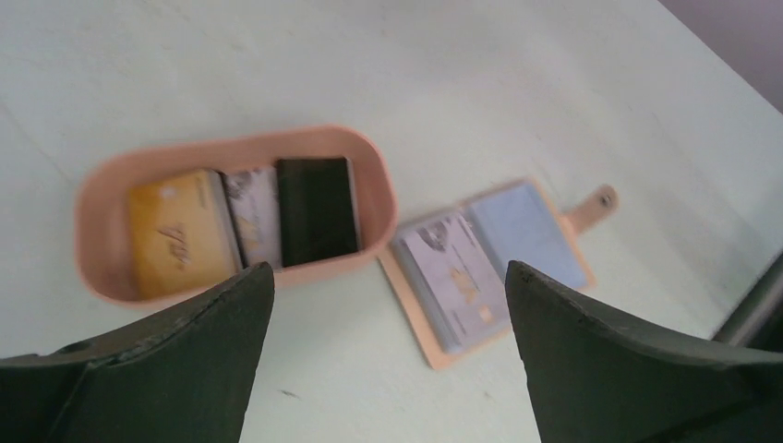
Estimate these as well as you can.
Prompt: is the black card left of the jaws
Write 1 for yes and 0 for no.
Response: 1

Prompt: how much left or right till im lined up with the peach tray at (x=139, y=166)
(in millimeters)
Response: Left: 164 mm

Prompt: How far forward must the end effector still travel before its fingertips draw level with the peach tray (millimeters)?
Response: 112 mm

Prompt: Determine the axial distance between the fingertips and the black card. (in millimeters)
Response: 87 mm

